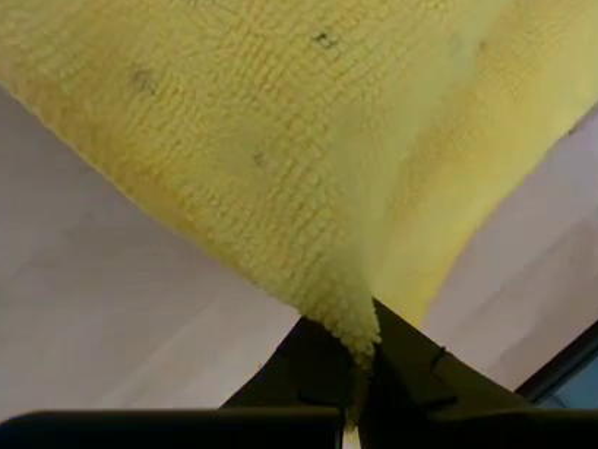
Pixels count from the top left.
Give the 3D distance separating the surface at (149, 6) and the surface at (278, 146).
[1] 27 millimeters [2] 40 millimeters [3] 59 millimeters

2

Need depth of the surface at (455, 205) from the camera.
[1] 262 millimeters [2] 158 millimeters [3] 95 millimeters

2

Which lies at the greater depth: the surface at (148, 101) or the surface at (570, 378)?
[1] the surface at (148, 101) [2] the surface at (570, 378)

2

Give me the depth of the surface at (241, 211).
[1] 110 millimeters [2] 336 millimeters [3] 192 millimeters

1

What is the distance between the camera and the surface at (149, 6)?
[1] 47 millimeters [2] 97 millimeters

2

